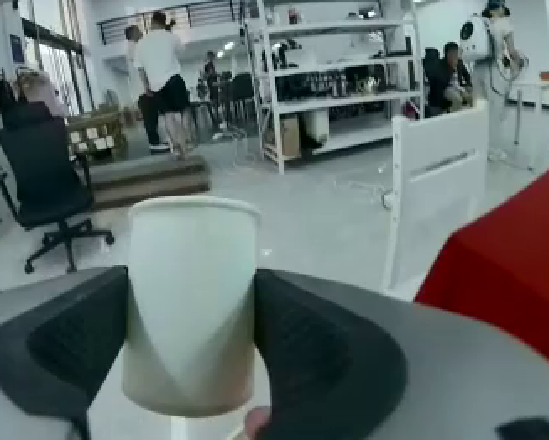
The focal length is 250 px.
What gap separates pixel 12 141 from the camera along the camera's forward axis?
107.0 cm

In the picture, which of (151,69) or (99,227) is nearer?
(99,227)

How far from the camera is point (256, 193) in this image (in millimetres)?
2215

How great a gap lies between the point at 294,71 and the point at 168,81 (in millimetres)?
1349

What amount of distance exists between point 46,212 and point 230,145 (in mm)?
2147

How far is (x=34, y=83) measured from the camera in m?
2.019

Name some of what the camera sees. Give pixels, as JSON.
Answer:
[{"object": "white paper cup", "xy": [188, 303]}]

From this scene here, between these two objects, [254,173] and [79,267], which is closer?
[79,267]

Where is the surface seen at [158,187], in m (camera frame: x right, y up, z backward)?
(-1.086, 0.279, -2.225)

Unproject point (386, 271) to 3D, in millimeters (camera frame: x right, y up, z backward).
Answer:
(290, -137, -684)

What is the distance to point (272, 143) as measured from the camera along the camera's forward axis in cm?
284.3

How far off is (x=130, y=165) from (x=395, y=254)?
274.0cm

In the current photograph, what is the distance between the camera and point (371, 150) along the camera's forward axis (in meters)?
2.936

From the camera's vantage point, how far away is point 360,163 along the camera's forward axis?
2621 millimetres

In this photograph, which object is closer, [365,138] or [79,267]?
[79,267]

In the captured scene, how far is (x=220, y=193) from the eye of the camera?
2261 millimetres

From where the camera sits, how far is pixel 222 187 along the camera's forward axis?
237.3 cm

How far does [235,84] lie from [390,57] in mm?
2223
